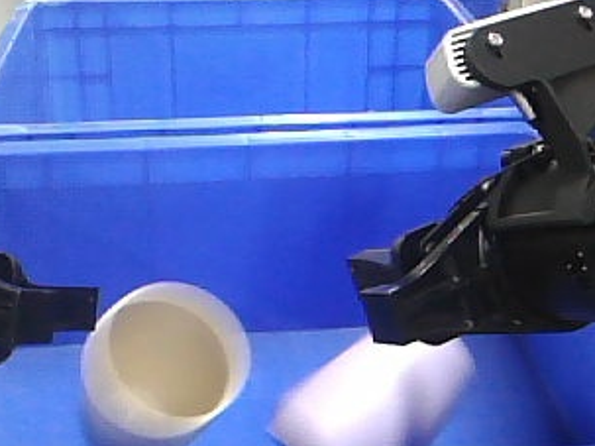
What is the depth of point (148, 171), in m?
0.648
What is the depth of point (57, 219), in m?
0.655
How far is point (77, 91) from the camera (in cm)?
98.4
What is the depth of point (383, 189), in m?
0.671
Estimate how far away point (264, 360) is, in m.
0.694
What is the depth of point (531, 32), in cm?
33.8
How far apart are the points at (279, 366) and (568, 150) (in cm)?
40.2
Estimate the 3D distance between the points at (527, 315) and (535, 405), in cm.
31.2
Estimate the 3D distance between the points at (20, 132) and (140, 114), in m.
0.342
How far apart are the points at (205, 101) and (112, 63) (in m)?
0.102
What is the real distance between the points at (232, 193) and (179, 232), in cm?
4.7
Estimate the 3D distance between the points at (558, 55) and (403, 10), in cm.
65.4
